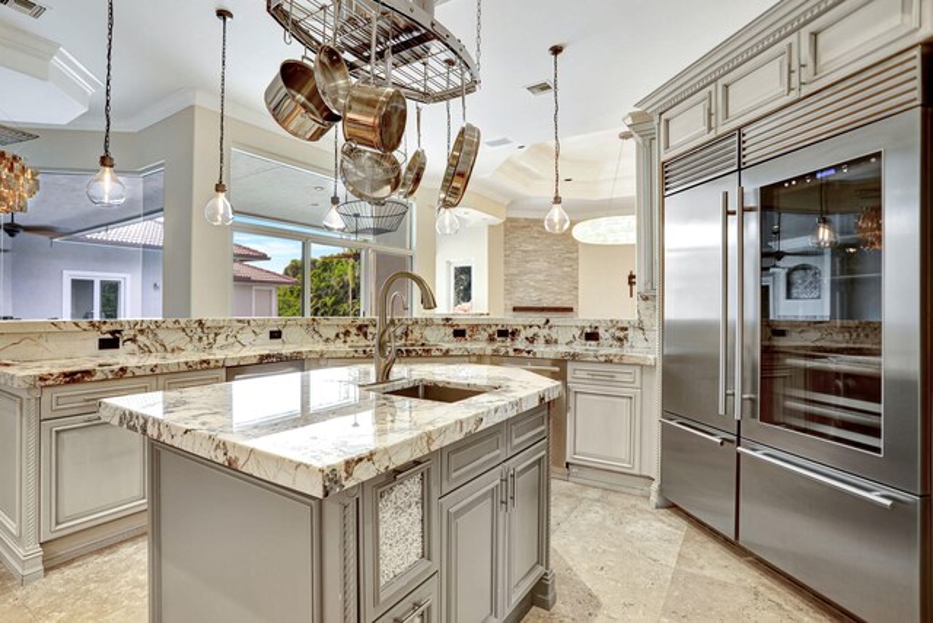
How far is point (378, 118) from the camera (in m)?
1.406
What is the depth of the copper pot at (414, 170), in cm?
209.2
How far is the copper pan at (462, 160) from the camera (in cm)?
192.9
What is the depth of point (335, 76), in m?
1.508
